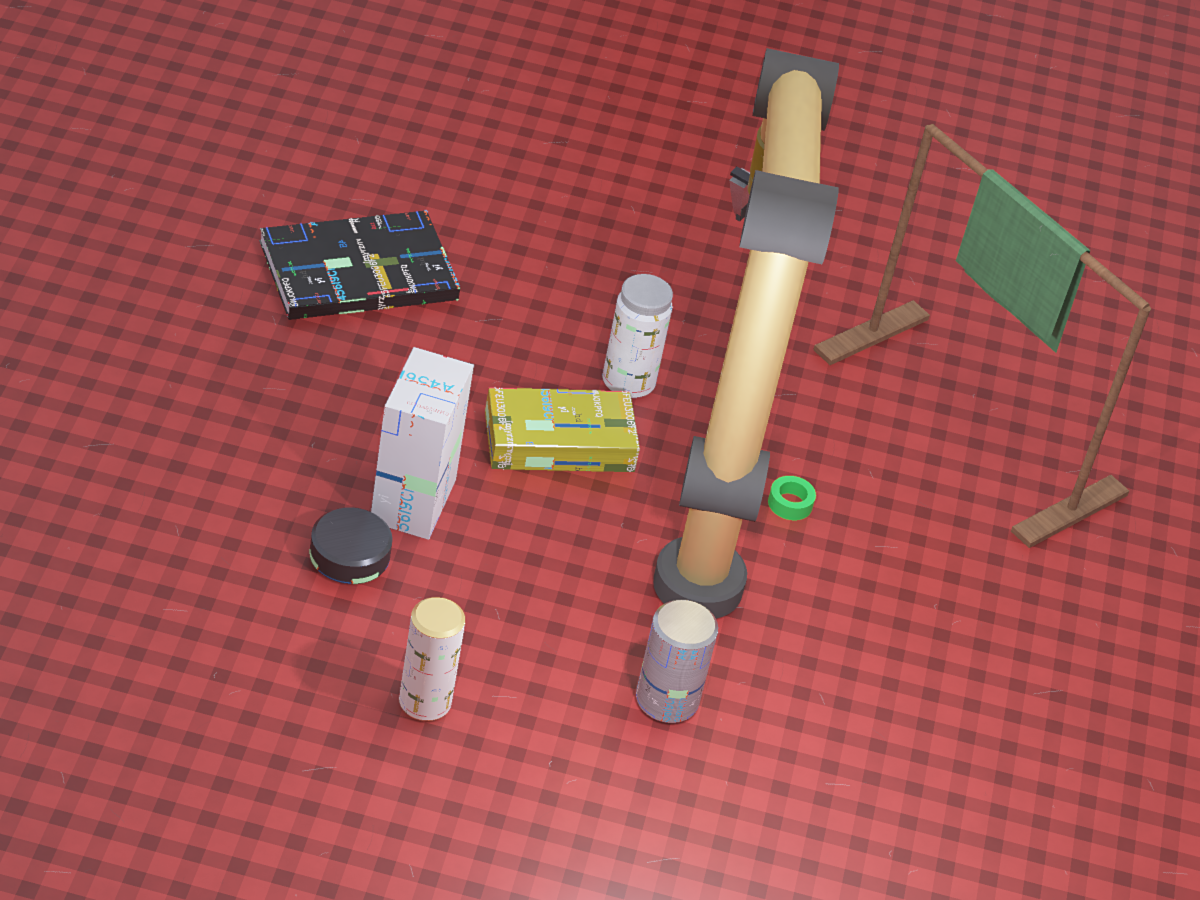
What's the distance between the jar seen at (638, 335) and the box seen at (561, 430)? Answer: approx. 0.14 m
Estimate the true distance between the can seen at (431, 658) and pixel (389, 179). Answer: approx. 0.85 m
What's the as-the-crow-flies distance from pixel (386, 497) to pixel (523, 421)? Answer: approx. 0.20 m
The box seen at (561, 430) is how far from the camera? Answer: approx. 3.19 m
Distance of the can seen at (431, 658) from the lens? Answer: approx. 2.85 m
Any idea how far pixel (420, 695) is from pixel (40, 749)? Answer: approx. 0.37 m
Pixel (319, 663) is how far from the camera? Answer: approx. 2.95 m
